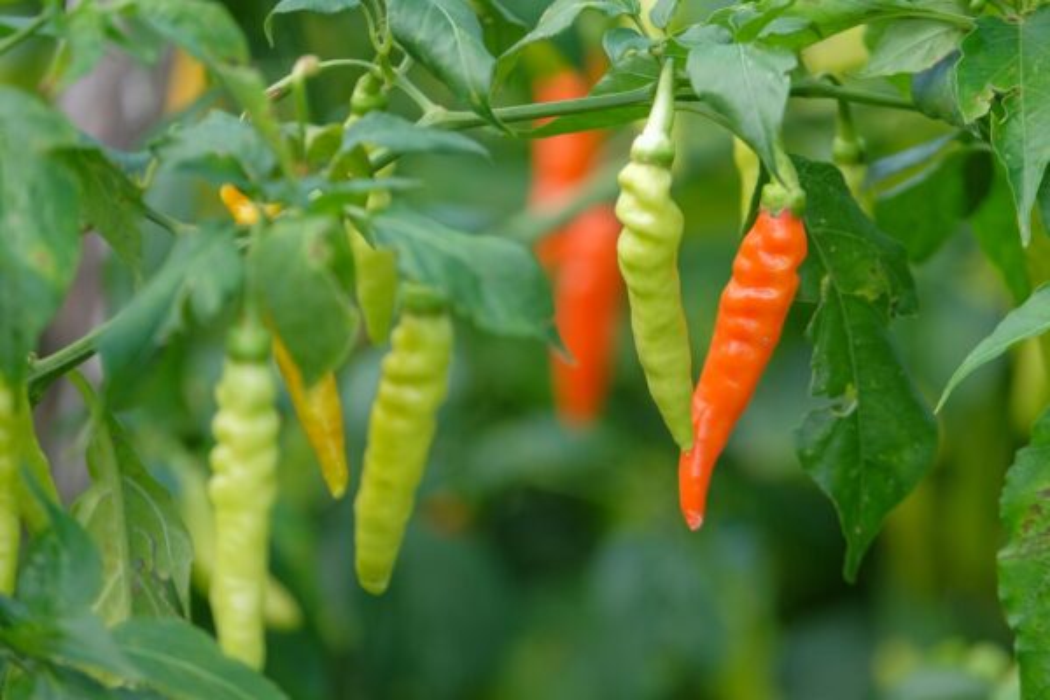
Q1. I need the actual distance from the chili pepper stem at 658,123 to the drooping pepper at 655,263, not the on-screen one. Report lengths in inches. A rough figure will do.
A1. My estimate is 1 inch.

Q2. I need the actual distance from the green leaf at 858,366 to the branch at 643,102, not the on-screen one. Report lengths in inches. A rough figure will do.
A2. My estimate is 3 inches.

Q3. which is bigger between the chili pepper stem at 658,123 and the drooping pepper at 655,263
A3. bigger is the drooping pepper

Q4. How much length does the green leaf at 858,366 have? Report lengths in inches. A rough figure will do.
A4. That's around 3 inches.

